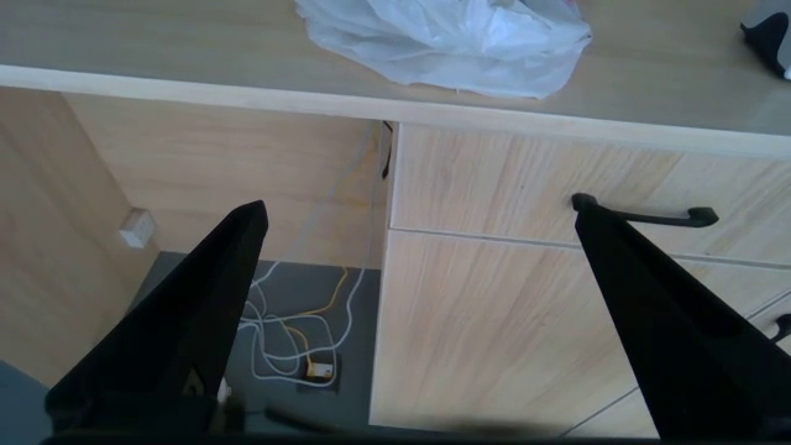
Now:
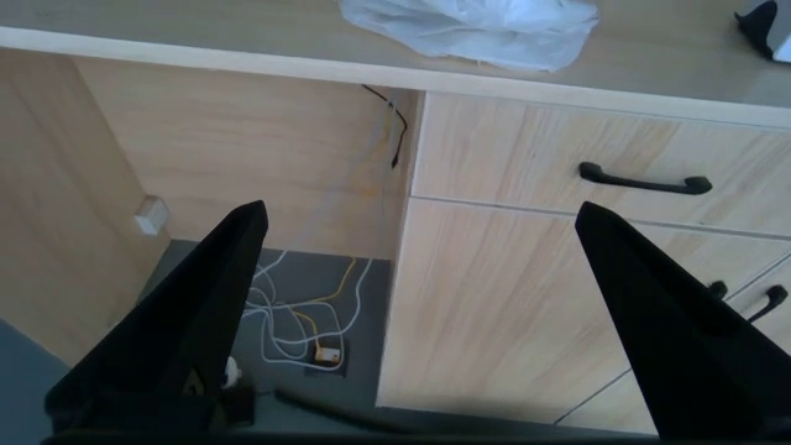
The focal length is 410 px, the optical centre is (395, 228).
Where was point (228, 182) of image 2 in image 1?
[214, 194]
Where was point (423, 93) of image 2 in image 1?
[397, 123]
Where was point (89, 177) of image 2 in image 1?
[69, 193]
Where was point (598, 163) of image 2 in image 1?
[593, 195]
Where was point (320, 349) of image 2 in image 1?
[312, 364]
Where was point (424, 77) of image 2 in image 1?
[397, 108]
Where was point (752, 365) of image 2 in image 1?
on the gripper
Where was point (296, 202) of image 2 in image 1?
[285, 213]
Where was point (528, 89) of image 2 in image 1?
[513, 119]
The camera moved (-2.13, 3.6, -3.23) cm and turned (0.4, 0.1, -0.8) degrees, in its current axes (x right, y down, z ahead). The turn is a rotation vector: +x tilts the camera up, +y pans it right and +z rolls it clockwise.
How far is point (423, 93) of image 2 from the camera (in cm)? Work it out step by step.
Same point in image 1: (397, 123)
Lens distortion: small
Without the rotation = (397, 123) rotated by (-0.4, -0.1, 0.8) degrees = (398, 126)
Disparity in y = 126 - 93 = 33 px
Pixels from centre = 126 - 228 = -102 px
Depth = (focal length * move down - pixels from centre * move ahead) / disparity = (410 * 3.6 - (-102) * (-3.23)) / 33 = (1476 - 329.46) / 33 = 1146.54 / 33 = 34.7 cm
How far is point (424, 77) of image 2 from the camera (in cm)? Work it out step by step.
Same point in image 1: (397, 108)
Lens distortion: small
Without the rotation = (397, 108) rotated by (-0.4, -0.1, 0.8) degrees = (398, 111)
Disparity in y = 111 - 77 = 34 px
Pixels from centre = 111 - 228 = -117 px
Depth = (focal length * move down - pixels from centre * move ahead) / disparity = (410 * 3.6 - (-117) * (-3.23)) / 34 = (1476 - 377.91) / 34 = 1098.09 / 34 = 32.3 cm
